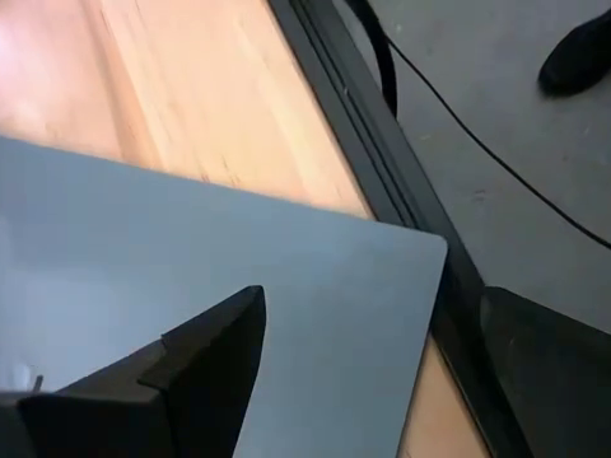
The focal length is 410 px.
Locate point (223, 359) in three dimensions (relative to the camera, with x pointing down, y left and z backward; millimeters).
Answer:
(25, 15, -78)

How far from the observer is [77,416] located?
4.3 centimetres

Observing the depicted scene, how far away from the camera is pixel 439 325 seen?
0.118 metres

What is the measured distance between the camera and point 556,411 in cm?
7.2

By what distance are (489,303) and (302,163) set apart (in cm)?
7.2

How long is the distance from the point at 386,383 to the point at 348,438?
0.021 m

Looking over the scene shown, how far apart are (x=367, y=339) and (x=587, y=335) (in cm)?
6.3

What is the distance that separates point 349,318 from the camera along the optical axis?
0.126 m

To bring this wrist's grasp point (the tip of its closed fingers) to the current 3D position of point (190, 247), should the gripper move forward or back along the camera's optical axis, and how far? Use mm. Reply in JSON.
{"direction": "forward", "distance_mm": 33}

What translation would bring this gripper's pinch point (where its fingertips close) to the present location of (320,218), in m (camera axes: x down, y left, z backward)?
(-0.024, 0.013, -0.024)

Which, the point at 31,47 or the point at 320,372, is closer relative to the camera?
the point at 320,372

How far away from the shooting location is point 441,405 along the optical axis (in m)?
0.117

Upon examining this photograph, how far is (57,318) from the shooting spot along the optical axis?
15.4 centimetres

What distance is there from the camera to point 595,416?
0.204ft

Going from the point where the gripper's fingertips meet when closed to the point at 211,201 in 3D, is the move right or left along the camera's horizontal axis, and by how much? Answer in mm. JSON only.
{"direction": "left", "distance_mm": 49}

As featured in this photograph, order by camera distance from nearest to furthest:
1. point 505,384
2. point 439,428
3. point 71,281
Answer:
point 505,384, point 439,428, point 71,281

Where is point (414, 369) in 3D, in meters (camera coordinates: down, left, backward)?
(0.041, -0.032, -0.119)

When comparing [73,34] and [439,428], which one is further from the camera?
[73,34]

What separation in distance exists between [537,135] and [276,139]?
0.853 metres

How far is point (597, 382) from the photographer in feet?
0.202

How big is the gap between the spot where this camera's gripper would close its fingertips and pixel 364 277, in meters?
0.018

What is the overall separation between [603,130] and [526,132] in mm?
144

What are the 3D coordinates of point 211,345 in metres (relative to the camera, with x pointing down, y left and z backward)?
(0.021, 0.016, -0.074)

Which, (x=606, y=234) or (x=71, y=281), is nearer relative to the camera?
(x=71, y=281)

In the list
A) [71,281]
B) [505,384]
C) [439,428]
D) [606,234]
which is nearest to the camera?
[505,384]

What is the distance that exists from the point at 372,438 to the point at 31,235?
14.4 cm

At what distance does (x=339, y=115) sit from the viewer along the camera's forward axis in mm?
134
